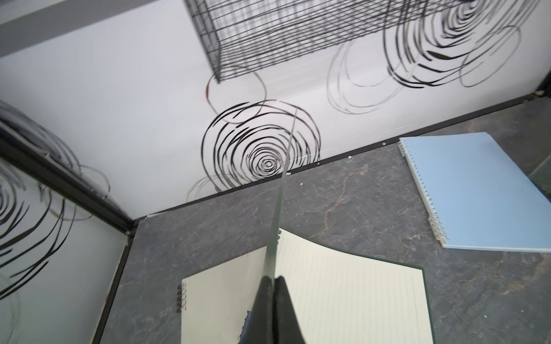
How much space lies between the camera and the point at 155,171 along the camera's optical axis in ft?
1.60

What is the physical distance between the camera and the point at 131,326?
14.29 inches

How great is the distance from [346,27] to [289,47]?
11.0 centimetres

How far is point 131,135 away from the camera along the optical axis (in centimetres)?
42.1

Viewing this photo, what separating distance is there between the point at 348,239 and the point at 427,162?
0.833ft

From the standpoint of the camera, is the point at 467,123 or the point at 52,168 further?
the point at 467,123

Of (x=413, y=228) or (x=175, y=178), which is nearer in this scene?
(x=413, y=228)

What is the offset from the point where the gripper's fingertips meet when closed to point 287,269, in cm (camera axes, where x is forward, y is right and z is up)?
(27.0, 2.6, -11.9)

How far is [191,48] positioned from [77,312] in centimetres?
54.5

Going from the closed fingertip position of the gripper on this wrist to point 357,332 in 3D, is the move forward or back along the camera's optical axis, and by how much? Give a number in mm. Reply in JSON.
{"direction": "forward", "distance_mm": 192}

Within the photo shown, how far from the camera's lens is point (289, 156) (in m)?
0.53

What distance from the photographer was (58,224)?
1.333 ft

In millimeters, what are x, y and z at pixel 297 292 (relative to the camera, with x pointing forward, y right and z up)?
(337, 42, -195)

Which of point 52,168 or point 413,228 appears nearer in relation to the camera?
point 413,228

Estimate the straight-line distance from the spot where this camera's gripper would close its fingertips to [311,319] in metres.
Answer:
0.28

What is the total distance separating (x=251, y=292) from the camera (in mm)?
350

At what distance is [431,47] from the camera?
0.41 meters

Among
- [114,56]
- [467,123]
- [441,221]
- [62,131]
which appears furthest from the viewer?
[467,123]

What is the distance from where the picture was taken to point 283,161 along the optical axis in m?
0.54

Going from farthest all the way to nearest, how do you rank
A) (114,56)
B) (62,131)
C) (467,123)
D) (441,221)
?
(467,123) > (62,131) > (441,221) > (114,56)

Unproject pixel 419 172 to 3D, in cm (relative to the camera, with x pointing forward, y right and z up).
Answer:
(42.2, 31.8, 0.3)

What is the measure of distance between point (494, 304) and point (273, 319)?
1.308ft

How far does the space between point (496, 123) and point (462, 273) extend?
402 mm

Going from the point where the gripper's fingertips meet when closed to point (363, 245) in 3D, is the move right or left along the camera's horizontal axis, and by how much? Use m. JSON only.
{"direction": "right", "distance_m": 0.169}

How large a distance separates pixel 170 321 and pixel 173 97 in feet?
1.31

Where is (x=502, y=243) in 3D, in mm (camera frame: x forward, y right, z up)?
(314, 373, -106)

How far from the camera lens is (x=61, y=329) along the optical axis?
36.4cm
